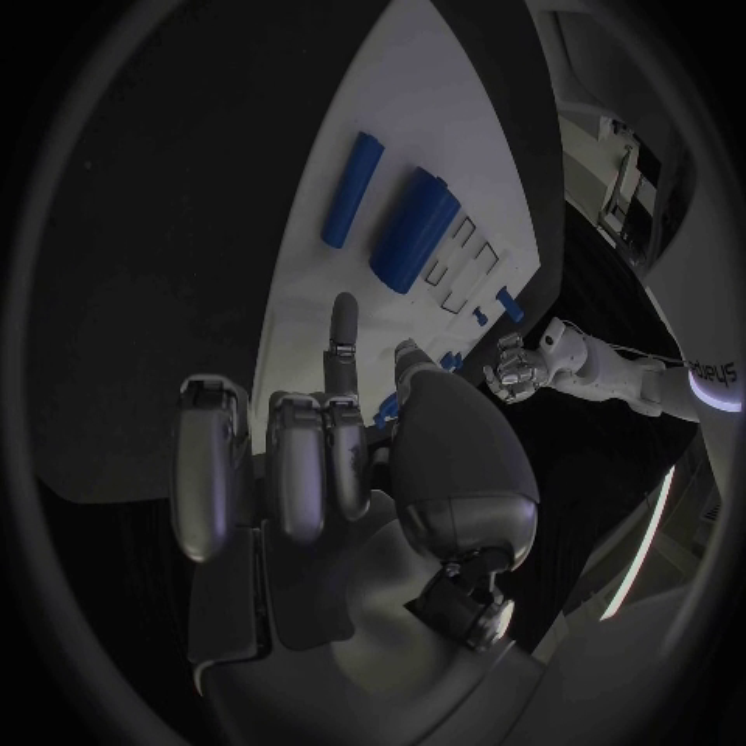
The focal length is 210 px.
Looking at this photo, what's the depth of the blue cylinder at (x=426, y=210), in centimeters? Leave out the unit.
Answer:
10.1
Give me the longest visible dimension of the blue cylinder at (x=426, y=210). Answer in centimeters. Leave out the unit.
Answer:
6.0
